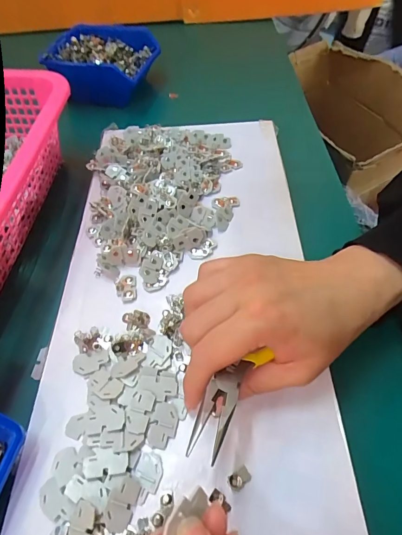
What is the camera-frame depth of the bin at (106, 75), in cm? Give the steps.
Edge pixels: (39, 59), (156, 59)
Real size across the view ≈ 16.8 cm
Size in the image = 156 − 39 = 117 px
Focal length ≈ 350 px
Depth = focal length × real size / size in the image = 350 × 16.8 / 117 = 50.3 cm
